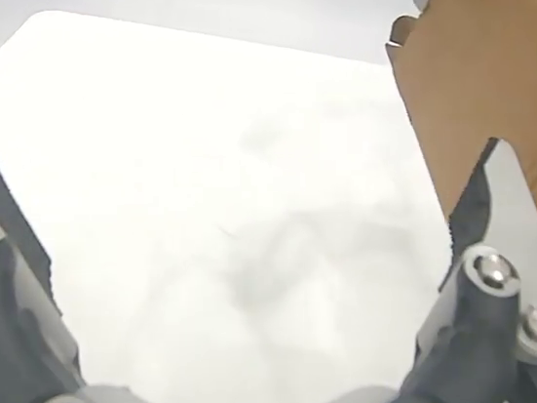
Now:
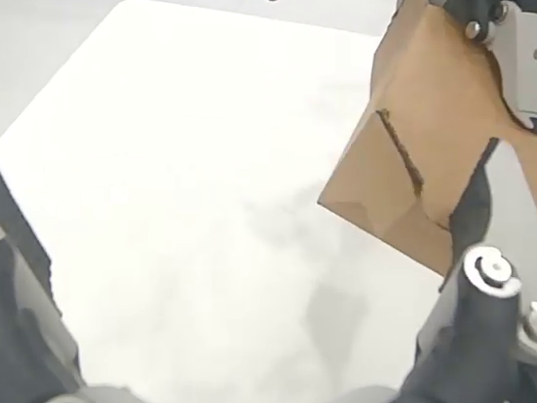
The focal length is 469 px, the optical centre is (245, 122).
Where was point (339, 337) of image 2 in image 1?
[299, 362]
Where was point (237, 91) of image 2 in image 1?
[170, 104]
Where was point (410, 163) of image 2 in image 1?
moved
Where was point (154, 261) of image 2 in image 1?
[86, 295]
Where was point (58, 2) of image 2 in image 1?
out of view
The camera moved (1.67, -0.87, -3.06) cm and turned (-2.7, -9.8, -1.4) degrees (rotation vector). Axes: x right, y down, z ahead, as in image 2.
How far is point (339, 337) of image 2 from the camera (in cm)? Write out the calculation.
Same point in image 1: (299, 362)
Lens distortion: small
Without the rotation = (299, 362) rotated by (2.7, 9.8, 1.4) degrees = (375, 344)
Shift in x = 375 − 339 = 36 px
Pixels from centre = 375 − 245 = 130 px
Depth = (focal length × move right − pixels from centre × move ahead) ÷ shift = (469 × 1.67 − 130 × (-3.06)) ÷ 36 = (783.23 − (-397.8)) ÷ 36 = 1181.03 ÷ 36 = 32.8 cm
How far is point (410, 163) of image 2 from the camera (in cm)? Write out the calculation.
Same point in image 1: it moved, so can't triangulate
Estimated depth ≈ 16.6 cm
